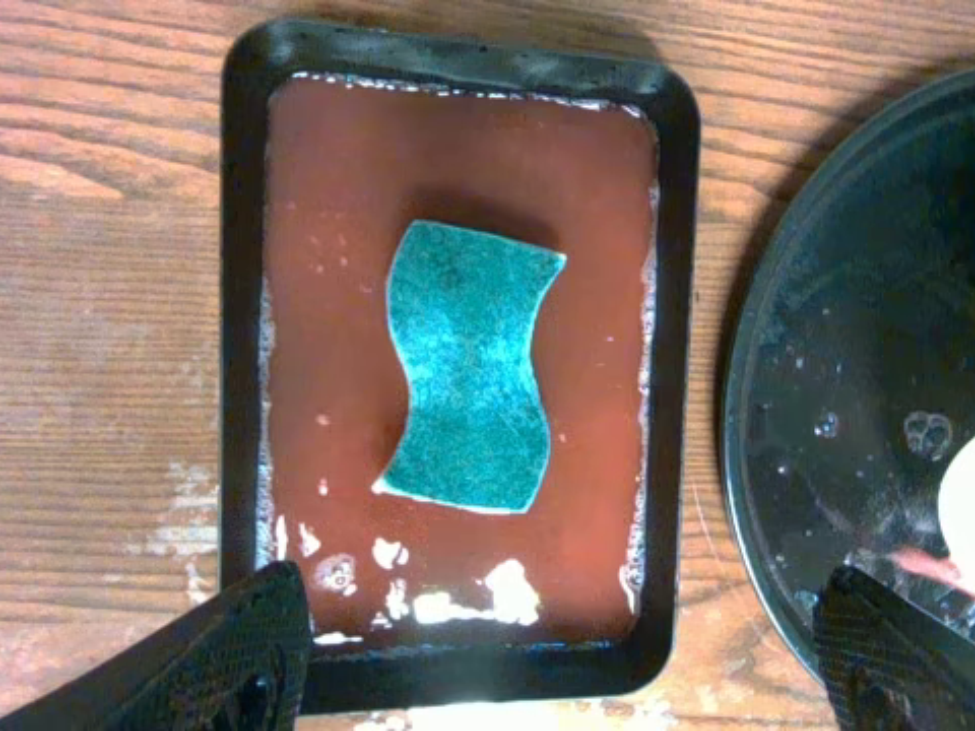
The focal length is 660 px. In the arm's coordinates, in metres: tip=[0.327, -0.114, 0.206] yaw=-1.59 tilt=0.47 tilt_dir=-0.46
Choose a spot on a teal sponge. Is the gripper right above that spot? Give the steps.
Teal sponge: pixel (472, 366)
Going straight down, the gripper lands at: (466, 424)
Gap right in the image ≈ 0.003 m
Gap up in the image ≈ 0.026 m
Image right, in the arm's axes = (cos(yaw), sin(yaw)) = (cos(-1.59), sin(-1.59)) = (-0.019, -1.000)
Image up, in the arm's axes = (-sin(yaw), cos(yaw)) = (1.000, -0.019)
Move = gap right × image right + gap up × image up = 0.003 × (-0.019, -1.000) + 0.026 × (1.000, -0.019) = (0.026, -0.003) m
Goal = tip + move = (0.327, -0.114) + (0.026, -0.003) = (0.353, -0.117) m
Distance to move = √(0.026² + (-0.003)²) = 0.026 m
Lined up (within 0.02 m)? 0.026 ≥ 0.02, so no
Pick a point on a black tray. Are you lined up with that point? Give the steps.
Black tray: pixel (864, 366)
Going straight down, the gripper lands at: (466, 424)
Gap right in the image ≈ 0.198 m
Gap up in the image ≈ 0.026 m
Image right, in the arm's axes = (cos(yaw), sin(yaw)) = (cos(-1.59), sin(-1.59)) = (-0.019, -1.000)
Image up, in the arm's axes = (-sin(yaw), cos(yaw)) = (1.000, -0.019)
Move = gap right × image right + gap up × image up = 0.198 × (-0.019, -1.000) + 0.026 × (1.000, -0.019) = (0.022, -0.198) m
Goal = tip + move = (0.327, -0.114) + (0.022, -0.198) = (0.349, -0.312) m
Distance to move = √(0.022² + (-0.198)²) = 0.199 m
Lined up (within 0.02 m)? 0.199 ≥ 0.02, so no
